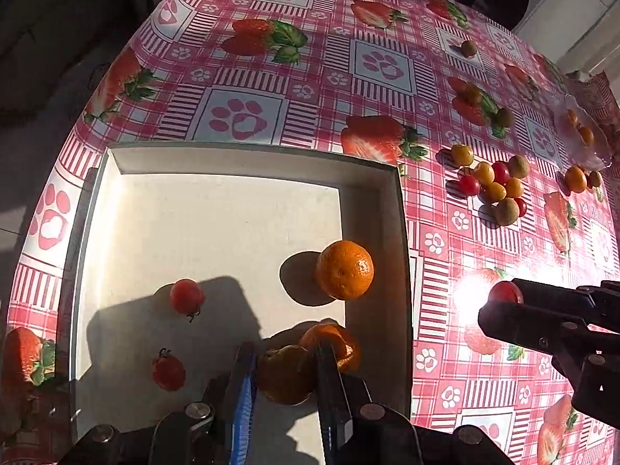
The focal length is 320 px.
Vertical direction in the photo, the tray seen at <238, 219> to the tomato seen at <186, 293>: down.
To reach the horizontal middle of the picture, the tomato seen at <186, 293> must slide right.
